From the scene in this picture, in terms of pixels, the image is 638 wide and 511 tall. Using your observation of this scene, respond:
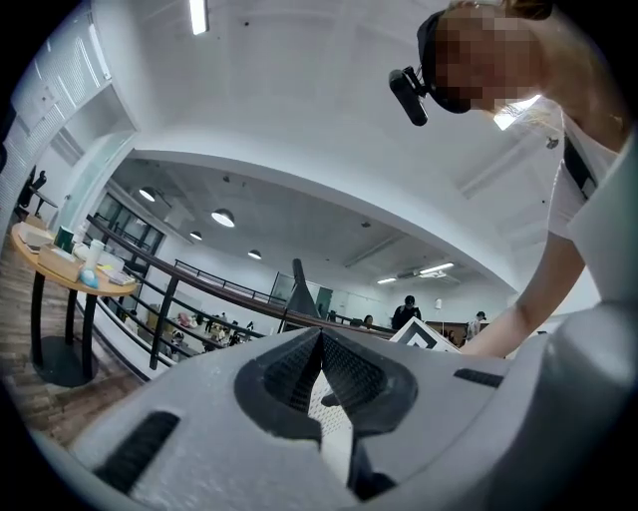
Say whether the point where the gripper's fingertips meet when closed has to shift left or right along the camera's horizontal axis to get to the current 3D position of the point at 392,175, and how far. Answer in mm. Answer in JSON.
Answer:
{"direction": "right", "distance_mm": 940}

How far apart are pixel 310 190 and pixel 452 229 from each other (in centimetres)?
196.1

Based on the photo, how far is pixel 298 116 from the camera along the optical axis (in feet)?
5.373

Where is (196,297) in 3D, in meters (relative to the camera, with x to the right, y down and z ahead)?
(-5.427, 1.931, 5.525)

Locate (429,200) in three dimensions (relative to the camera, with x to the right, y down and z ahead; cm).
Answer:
(152.1, -75.1, 170.9)

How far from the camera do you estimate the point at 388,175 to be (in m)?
1.648

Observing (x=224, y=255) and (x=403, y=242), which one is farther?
(x=224, y=255)

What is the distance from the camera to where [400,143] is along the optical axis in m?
1.831

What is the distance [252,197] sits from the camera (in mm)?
3793

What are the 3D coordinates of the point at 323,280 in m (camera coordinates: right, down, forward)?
(0.229, 1.070, 6.092)

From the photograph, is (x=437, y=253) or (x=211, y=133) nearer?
(x=211, y=133)

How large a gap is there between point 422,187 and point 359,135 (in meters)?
1.140

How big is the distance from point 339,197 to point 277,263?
205.24 inches

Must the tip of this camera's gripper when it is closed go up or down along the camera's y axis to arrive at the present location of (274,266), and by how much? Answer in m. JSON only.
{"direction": "down", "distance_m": 0.457}

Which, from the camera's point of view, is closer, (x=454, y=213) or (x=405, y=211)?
(x=405, y=211)

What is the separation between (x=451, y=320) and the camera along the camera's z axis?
3.601 meters

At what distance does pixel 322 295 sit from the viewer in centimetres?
612.7

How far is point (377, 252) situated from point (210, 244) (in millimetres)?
6728

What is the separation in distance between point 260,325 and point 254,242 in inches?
145.29

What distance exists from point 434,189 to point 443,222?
0.589 metres

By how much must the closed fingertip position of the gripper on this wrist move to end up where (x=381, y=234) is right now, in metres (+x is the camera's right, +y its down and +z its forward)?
(1.789, -0.647, 3.932)

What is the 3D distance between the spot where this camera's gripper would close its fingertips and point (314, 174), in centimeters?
153.4

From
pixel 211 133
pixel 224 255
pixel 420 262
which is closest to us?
pixel 211 133

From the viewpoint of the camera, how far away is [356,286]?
245.45 inches

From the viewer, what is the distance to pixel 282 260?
20.304 feet

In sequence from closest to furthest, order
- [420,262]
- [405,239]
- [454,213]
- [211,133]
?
1. [211,133]
2. [454,213]
3. [405,239]
4. [420,262]

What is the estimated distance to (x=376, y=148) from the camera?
1.742 meters
